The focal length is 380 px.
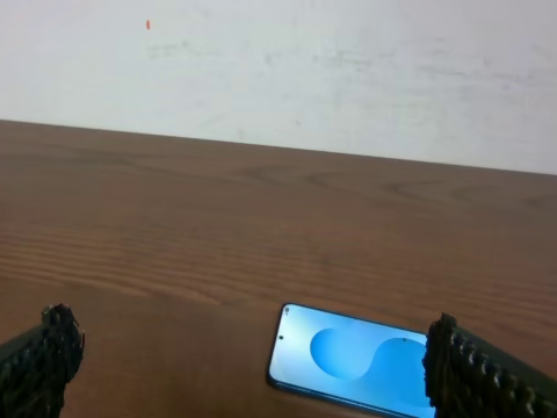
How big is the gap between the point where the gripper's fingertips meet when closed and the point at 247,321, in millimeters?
220

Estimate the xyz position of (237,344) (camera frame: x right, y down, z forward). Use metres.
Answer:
(-0.032, 0.103, 0.285)

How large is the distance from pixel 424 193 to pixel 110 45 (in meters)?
0.496

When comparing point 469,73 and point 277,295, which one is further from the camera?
point 469,73

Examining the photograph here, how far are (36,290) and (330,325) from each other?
0.806 feet

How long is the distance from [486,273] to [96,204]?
428 mm

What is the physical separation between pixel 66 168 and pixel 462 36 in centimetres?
56.9

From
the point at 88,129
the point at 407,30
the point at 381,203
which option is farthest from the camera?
the point at 88,129

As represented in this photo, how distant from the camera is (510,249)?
443 mm

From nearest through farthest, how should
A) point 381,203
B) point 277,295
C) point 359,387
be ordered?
1. point 359,387
2. point 277,295
3. point 381,203

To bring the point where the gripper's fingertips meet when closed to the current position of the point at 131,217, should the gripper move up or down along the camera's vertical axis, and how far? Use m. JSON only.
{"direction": "up", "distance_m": 0.024}

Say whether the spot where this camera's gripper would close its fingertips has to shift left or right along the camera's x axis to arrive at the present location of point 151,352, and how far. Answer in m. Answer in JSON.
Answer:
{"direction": "left", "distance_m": 0.086}

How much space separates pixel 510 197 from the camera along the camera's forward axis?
0.554 metres

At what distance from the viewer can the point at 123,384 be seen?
0.245 m

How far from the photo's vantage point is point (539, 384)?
2.66 inches

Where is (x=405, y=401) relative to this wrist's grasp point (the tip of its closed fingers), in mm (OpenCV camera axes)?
(92, 95, 163)

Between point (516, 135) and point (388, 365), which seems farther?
point (516, 135)

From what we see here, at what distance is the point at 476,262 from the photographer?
413 mm

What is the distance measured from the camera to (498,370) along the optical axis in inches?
2.94

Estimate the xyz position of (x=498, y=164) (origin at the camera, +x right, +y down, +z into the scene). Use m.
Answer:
(0.360, -0.073, 0.641)

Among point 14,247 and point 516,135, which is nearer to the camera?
point 14,247

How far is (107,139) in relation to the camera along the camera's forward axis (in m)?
0.569

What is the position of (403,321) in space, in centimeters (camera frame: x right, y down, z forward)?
(10.6, 9.6, 32.8)

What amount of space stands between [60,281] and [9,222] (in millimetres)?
119

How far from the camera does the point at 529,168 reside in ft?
2.119

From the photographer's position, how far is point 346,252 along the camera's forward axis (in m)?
0.401

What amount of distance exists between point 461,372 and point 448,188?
51.7cm
